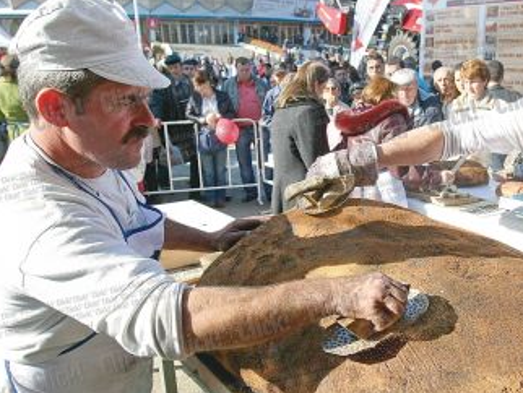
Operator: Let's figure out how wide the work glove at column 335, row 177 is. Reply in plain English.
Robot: Just about 0.12 meters.
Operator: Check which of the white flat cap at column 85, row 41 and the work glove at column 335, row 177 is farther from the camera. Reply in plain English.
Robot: The work glove is farther.
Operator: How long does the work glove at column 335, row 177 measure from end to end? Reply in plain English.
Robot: 0.25 meters or so.
